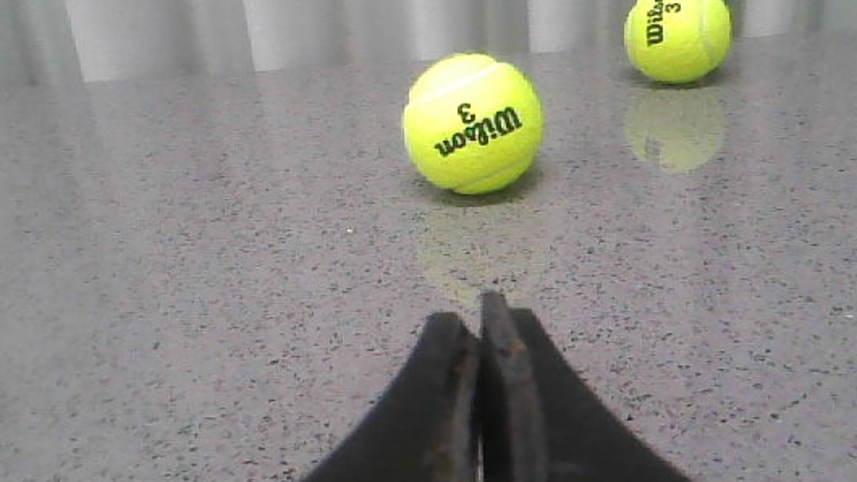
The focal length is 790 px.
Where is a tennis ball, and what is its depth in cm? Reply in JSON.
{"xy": [678, 23], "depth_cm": 49.8}
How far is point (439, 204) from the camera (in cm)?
37.9
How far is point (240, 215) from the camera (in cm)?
38.7
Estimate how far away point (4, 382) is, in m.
0.275
